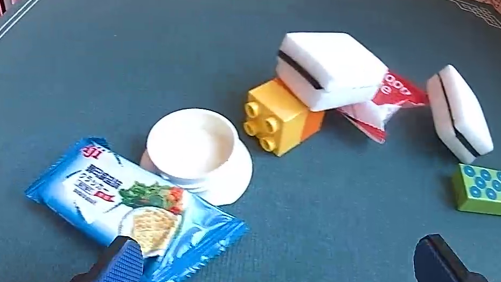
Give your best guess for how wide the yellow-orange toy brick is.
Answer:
0.045 m
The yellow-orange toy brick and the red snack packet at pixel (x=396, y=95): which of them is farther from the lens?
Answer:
the red snack packet
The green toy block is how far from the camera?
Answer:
0.188 m
